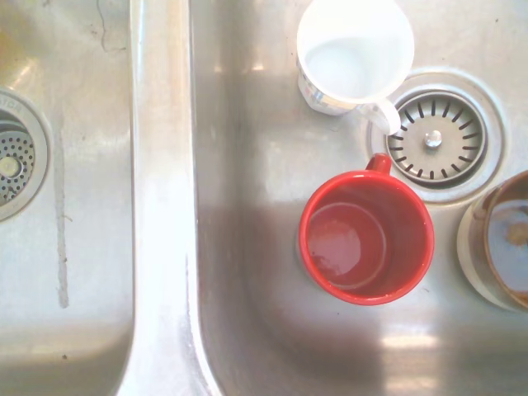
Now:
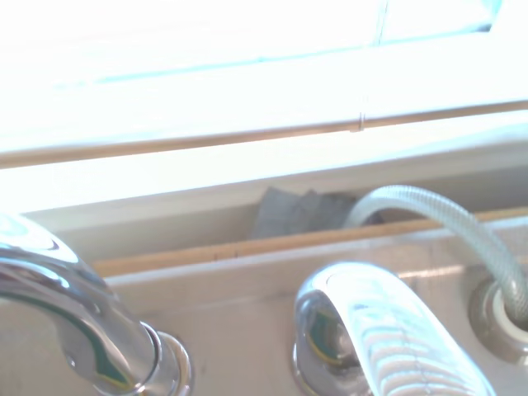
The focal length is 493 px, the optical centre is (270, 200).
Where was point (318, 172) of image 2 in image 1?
out of view
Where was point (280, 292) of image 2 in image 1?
out of view
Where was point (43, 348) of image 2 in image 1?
out of view
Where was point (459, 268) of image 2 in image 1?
out of view
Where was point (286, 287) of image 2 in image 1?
out of view
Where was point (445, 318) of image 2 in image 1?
out of view
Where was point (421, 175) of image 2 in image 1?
out of view
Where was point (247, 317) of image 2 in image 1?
out of view
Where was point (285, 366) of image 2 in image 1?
out of view
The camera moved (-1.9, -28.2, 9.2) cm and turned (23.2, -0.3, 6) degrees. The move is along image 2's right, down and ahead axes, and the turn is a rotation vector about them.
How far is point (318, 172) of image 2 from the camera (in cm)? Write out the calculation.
Match in image 1: out of view, so can't triangulate
Estimated depth ~ 44.1 cm
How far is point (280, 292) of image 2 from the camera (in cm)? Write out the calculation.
Match in image 1: out of view, so can't triangulate
Estimated depth ~ 29.5 cm
